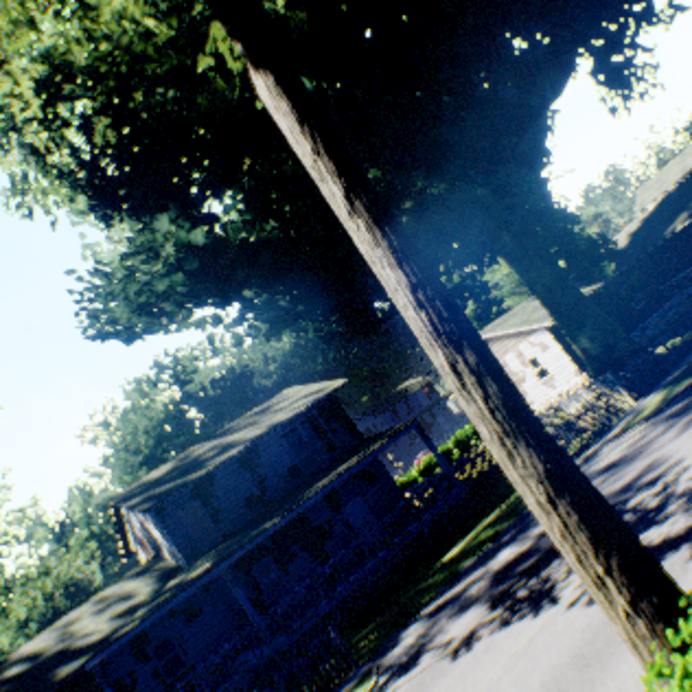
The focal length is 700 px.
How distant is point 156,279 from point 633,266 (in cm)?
3400

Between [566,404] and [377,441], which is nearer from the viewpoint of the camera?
[566,404]

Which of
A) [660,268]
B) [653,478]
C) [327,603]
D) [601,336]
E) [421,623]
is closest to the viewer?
[653,478]

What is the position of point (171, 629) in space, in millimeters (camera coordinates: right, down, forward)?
(-6993, 11277, 29047)

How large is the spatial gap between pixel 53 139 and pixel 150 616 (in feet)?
54.0

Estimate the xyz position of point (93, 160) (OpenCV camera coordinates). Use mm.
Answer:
(-8566, -6330, 23462)

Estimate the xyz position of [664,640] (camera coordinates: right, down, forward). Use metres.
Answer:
(3.24, 2.97, 7.30)

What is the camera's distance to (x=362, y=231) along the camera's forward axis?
27.4 feet

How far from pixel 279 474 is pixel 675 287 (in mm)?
29454

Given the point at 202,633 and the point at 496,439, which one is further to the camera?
the point at 202,633

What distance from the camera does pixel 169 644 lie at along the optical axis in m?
29.0

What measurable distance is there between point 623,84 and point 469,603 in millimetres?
27580

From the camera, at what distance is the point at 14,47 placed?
303 inches

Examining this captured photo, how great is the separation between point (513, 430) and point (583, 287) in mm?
37661

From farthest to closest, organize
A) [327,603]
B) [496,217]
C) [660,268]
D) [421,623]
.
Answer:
[660,268]
[327,603]
[496,217]
[421,623]

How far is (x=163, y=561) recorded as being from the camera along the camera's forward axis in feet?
109

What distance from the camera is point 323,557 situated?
32.2m

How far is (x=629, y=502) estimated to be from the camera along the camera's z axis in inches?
627

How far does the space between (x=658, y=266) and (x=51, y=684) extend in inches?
1611

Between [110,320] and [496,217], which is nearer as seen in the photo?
[496,217]

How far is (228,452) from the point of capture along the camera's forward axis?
32021 mm

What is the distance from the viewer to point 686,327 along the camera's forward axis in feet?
94.9

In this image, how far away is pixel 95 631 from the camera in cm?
2893
